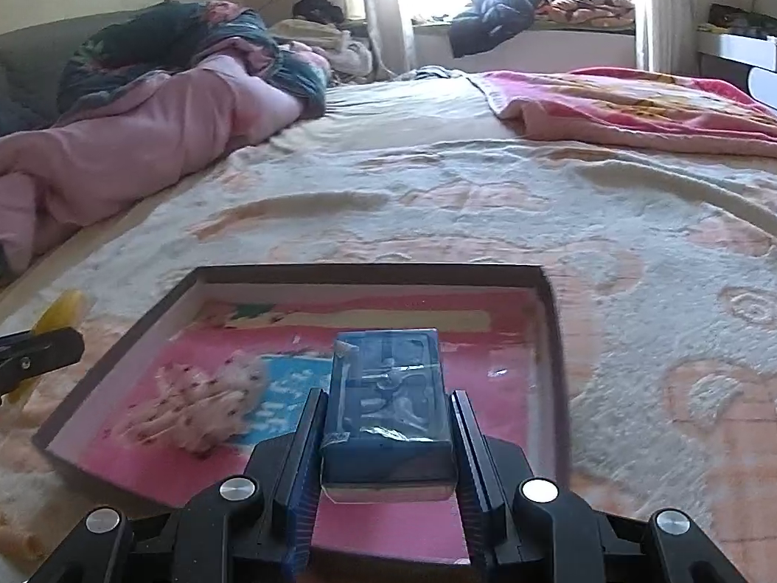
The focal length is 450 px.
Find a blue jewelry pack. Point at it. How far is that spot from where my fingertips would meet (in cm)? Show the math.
Where the fingertips would meet: at (390, 417), depth: about 12.9 cm
Blue jewelry pack: at (388, 369), depth: about 11.3 cm
Ahead = object depth - fingertip depth = 11.3 - 12.9 = -1.6 cm
Right of the fingertips: about -0.1 cm
Down from the fingertips: about -1.7 cm
Distance = sqrt(ahead^2 + right^2 + down^2) = sqrt((-1.6)^2 + (-0.1)^2 + (-1.7)^2) = 2.3 cm
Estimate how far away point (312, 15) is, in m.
2.31
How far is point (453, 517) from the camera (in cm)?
19.7
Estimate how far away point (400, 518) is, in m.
0.20
